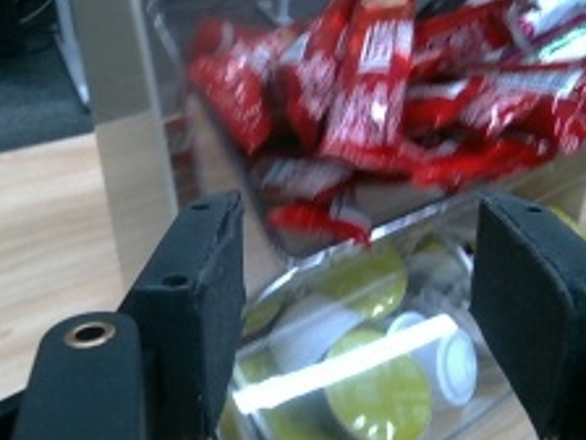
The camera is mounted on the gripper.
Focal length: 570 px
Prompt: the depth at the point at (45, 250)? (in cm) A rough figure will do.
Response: 40 cm.

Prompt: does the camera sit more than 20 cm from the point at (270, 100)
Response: No.

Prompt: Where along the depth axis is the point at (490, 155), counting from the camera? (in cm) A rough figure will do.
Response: 17 cm.

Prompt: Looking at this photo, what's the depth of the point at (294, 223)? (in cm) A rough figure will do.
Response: 14 cm.

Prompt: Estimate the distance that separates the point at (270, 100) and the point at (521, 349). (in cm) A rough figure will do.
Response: 10 cm.

